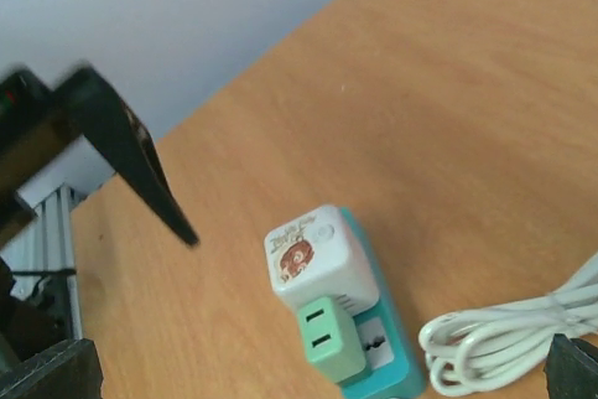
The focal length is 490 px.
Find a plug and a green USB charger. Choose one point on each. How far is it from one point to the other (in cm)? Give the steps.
Plug: at (317, 259), depth ≈ 30.5 cm
Green USB charger: at (331, 342), depth ≈ 28.2 cm
Difference in the image plane ≈ 4.6 cm
Depth difference = 30.5 − 28.2 = 2.3 cm
Total distance = √(difference in the image plane² + depth difference²) = √(4.6² + 2.3²) = 5.1 cm
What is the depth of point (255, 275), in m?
0.45
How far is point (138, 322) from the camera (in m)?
0.49
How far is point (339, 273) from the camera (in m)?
0.30
